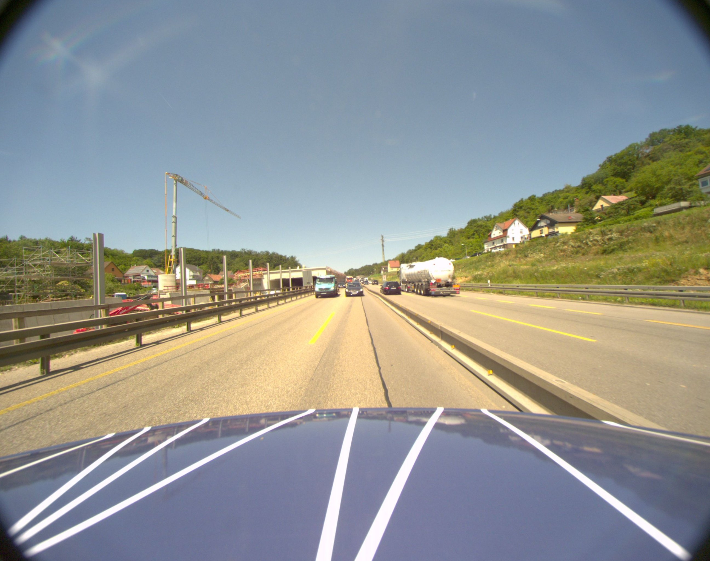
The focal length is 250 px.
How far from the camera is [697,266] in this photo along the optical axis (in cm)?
1389

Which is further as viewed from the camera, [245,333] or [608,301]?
[608,301]

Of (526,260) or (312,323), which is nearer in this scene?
(312,323)

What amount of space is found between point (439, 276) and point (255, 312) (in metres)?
13.8

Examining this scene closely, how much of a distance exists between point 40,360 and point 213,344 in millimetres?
3142

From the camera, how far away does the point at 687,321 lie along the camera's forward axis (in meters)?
8.13

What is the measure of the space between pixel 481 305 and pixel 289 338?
1180cm

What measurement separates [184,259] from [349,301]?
11.4 m

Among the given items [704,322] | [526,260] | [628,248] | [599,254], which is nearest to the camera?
[704,322]

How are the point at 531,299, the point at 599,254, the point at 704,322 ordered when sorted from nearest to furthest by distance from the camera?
1. the point at 704,322
2. the point at 531,299
3. the point at 599,254

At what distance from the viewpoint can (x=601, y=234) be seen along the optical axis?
120 ft

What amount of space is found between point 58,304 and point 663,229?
6809 cm

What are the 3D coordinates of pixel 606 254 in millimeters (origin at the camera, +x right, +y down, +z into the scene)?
(32863, -3794, 32833)

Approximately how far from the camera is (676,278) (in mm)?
13772

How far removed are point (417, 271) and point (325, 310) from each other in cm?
1390

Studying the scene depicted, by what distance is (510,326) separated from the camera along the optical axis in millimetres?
8237

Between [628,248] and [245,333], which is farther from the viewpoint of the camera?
[628,248]

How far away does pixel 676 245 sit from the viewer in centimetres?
2656

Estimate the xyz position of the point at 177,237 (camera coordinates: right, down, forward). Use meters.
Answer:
(-42.61, -10.93, 59.31)

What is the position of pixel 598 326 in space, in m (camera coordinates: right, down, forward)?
(7.71, 1.37, 7.92)

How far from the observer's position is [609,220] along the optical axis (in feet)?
174

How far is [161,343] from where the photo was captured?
7.54 meters

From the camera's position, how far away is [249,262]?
998 inches
